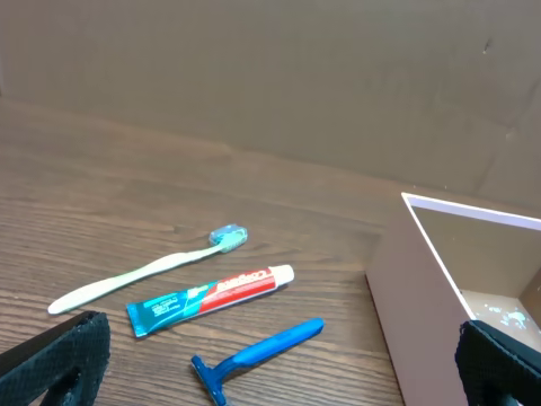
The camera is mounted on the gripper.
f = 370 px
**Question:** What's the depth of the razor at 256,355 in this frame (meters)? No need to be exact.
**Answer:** About 0.26 m

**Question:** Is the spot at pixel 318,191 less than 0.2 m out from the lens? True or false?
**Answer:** False

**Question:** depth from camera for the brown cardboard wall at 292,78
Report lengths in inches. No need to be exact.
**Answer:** About 21 in

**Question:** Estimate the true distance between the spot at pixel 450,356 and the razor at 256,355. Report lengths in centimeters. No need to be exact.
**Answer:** About 13 cm

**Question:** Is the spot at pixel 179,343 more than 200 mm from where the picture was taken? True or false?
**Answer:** True

